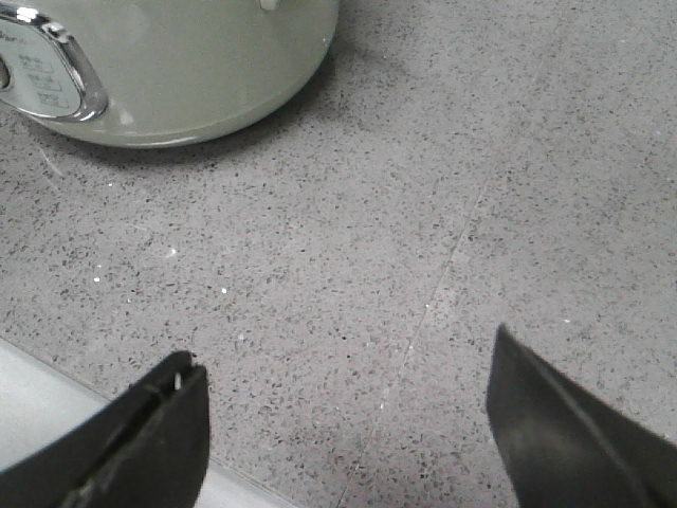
> my fingertips and the pale strip near (42, 402), less than 0.14m apart?
No
